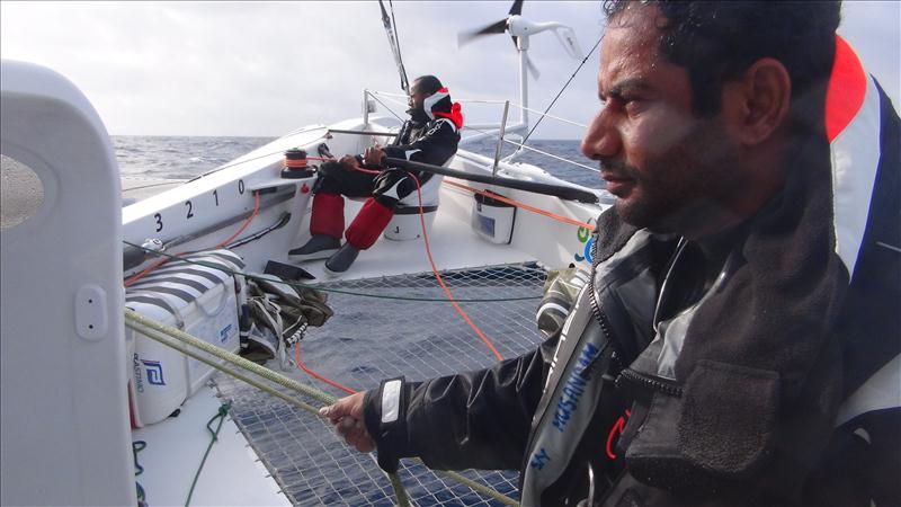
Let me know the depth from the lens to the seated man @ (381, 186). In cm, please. The camera is 488.3 cm from the seated man @ (381, 186).
